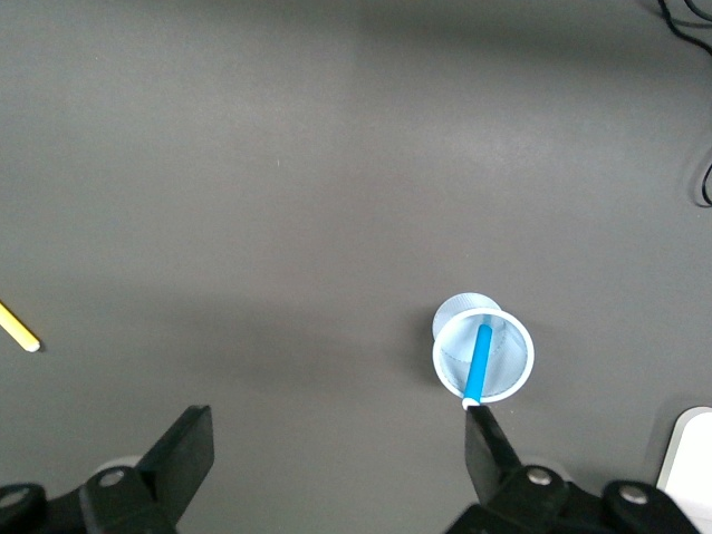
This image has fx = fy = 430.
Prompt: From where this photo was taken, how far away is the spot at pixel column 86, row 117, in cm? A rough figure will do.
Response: 50

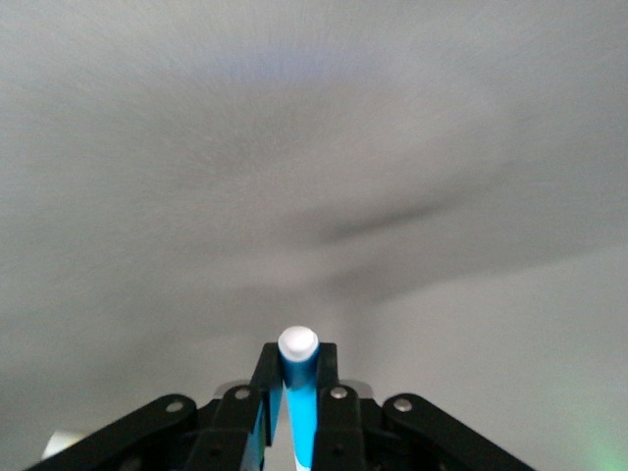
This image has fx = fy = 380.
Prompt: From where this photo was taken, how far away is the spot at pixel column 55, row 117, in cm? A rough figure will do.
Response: 15

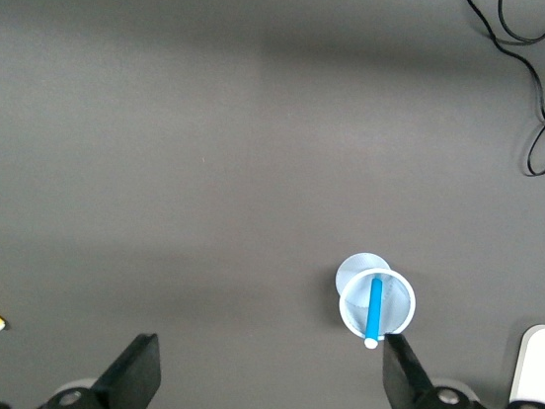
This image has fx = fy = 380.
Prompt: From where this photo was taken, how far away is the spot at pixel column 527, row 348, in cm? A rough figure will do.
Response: 54

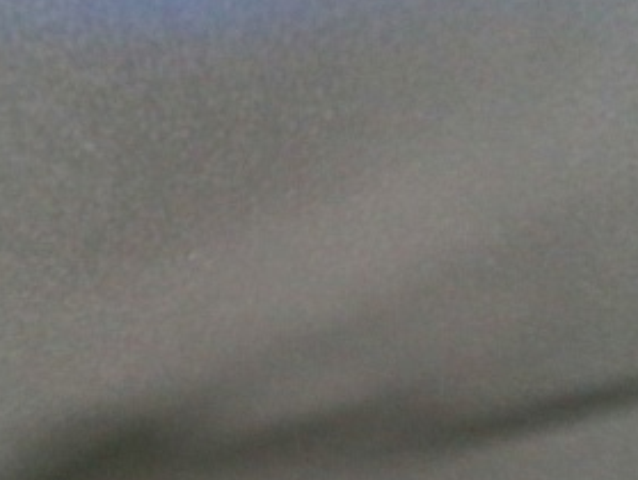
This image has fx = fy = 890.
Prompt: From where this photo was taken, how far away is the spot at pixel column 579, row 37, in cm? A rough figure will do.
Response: 10

